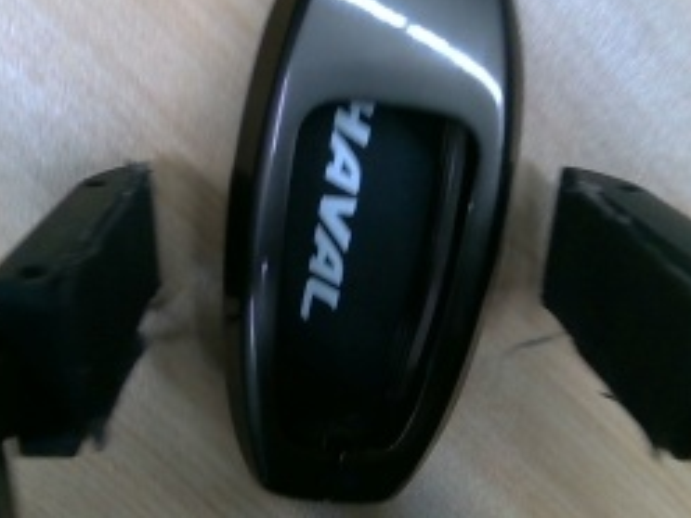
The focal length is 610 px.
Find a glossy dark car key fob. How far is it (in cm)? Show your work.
Pixel: (380, 121)
Edges: (231, 195), (494, 244)
Size in pixels = √((494 − 231)² + (244 − 195)²) = 268 px
True size ≈ 3.9 cm
Depth = focal length × true size / size in pixels = 610 × 3.9 / 268 = 8.9 cm
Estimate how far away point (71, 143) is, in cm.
9.8
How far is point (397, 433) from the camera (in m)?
0.097
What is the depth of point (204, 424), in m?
0.110
